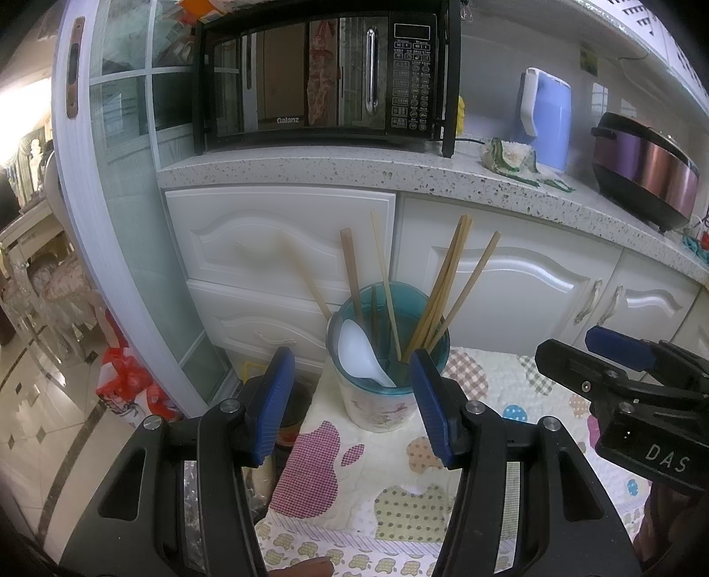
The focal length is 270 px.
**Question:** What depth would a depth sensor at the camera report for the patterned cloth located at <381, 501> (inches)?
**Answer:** 9.0

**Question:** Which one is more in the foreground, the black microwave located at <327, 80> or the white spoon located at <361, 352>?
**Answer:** white spoon

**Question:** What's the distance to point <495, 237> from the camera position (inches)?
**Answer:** 8.5

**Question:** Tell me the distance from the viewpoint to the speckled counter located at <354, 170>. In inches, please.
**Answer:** 14.0

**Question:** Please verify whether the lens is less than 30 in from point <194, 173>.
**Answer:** yes

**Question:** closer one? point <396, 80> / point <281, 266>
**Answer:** point <396, 80>

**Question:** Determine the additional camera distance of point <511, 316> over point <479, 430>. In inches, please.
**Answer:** 15.4

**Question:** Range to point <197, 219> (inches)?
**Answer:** 18.2

